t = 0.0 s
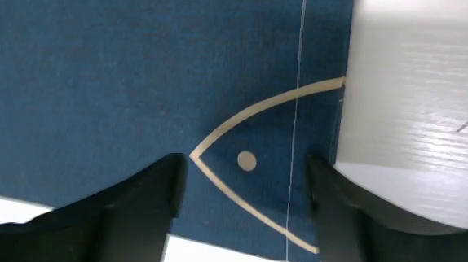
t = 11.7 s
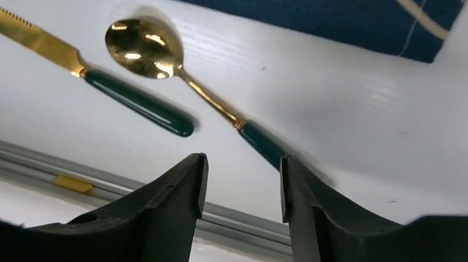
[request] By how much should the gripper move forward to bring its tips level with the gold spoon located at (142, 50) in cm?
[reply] 7.6 cm
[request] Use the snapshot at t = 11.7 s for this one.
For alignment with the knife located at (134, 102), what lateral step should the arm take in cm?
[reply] Left: 7.9 cm
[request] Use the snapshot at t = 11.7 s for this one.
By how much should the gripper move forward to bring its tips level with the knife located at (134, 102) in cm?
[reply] 7.1 cm
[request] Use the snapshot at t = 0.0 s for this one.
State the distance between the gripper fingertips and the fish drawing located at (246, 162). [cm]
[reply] 1.3 cm
